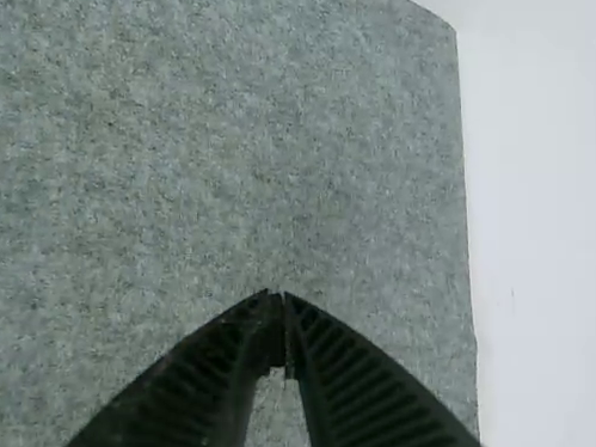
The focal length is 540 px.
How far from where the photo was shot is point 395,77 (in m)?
0.38

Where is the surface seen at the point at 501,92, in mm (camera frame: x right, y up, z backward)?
(147, 94, -389)

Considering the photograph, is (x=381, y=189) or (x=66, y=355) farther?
(x=381, y=189)

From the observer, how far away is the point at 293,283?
31.0 centimetres

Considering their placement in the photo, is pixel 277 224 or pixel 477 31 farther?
pixel 477 31

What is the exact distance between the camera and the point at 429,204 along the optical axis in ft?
1.24

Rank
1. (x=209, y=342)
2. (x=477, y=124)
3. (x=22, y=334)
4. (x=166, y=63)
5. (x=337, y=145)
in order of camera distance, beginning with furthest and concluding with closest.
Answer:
(x=477, y=124)
(x=337, y=145)
(x=166, y=63)
(x=22, y=334)
(x=209, y=342)

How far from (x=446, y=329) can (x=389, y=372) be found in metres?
0.27

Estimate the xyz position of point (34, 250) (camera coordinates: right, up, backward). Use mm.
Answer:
(-118, -12, -249)

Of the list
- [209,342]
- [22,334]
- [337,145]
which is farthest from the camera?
[337,145]

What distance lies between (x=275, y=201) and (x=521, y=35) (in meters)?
0.22

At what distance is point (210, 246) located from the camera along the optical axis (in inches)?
11.42

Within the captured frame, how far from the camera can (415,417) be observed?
0.303 feet

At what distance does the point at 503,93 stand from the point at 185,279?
0.859 ft

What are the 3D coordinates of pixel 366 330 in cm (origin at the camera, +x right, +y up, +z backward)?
(4.2, -6.5, -32.9)

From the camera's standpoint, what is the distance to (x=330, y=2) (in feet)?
1.20

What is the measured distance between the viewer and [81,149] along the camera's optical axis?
0.27 meters

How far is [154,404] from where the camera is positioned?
0.309ft

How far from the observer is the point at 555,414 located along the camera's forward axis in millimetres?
322

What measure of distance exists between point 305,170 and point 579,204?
172 mm

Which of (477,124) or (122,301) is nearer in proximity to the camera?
(122,301)

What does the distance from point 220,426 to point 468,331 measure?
0.31 metres

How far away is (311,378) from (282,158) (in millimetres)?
228
